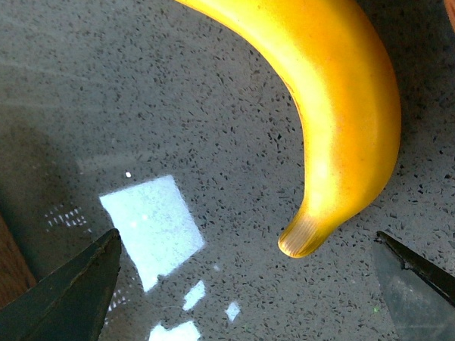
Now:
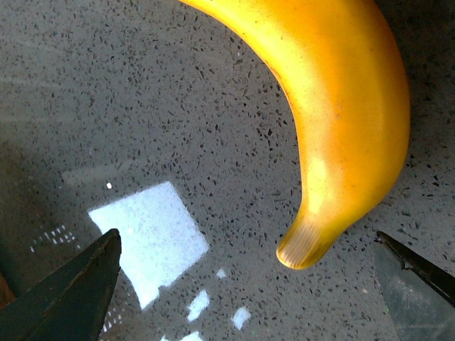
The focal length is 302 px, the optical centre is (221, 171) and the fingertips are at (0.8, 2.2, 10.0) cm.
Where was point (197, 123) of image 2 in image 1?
[214, 124]
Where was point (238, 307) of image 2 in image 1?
[239, 291]
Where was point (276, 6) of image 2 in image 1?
[294, 32]
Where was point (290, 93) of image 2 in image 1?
[301, 106]
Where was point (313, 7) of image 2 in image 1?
[325, 37]
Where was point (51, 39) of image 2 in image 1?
[84, 37]
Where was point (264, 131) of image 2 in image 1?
[274, 135]
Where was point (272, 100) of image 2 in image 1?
[284, 109]
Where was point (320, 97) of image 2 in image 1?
[326, 111]
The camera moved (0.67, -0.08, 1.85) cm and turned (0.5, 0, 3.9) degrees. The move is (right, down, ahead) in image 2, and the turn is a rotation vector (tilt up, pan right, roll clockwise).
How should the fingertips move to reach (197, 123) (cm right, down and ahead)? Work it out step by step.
In image 1: (214, 124)
Lens distortion: small
Corrected for the turn = (214, 124) rotated by (-0.5, 0, -3.9) degrees = (211, 127)
Parallax in x = 211 − 197 = 14 px
Pixels from centre = 211 − 221 = -10 px
Depth = (focal length × move right − pixels from centre × move ahead) / parallax = (302 × 0.67 − (-10) × 1.85) / 14 = (202.34 − (-18.5)) / 14 = 220.84 / 14 = 15.8 cm
Right of the camera = (x − centre x) × depth / focal length = (197 − 221) × 15.8 / 302 = -1.3 cm
Down from the camera = (y − centre y) × depth / focal length = (123 − 171) × 15.8 / 302 = -2.5 cm
Offset = (right, down, depth) − fingertips = (-1.3, -2.5, 15.8) − (0.8, 2.2, 10.0) = (-2.1, -4.7, 5.8) cm
Between the fingers? no
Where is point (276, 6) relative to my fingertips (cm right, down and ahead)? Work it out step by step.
In image 1: (294, 32)
Lens distortion: small
Corrected for the turn = (294, 32) rotated by (-0.5, 0, -3.9) degrees = (284, 31)
Parallax in y = 31 − 6 = 25 px
Pixels from centre = 31 − 171 = -140 px
Depth = (focal length × move down − pixels from centre × move ahead) / parallax = (302 × (-0.08) − (-140) × 1.85) / 25 = (-24.16 − (-259)) / 25 = 234.84 / 25 = 9.4 cm
Right of the camera = (x − centre x) × depth / focal length = (276 − 221) × 9.4 / 302 = 1.7 cm
Down from the camera = (y − centre y) × depth / focal length = (6 − 171) × 9.4 / 302 = -5.1 cm
Offset = (right, down, depth) − fingertips = (1.7, -5.1, 9.4) − (0.8, 2.2, 10.0) = (0.9, -7.3, -0.6) cm
Between the fingers? no
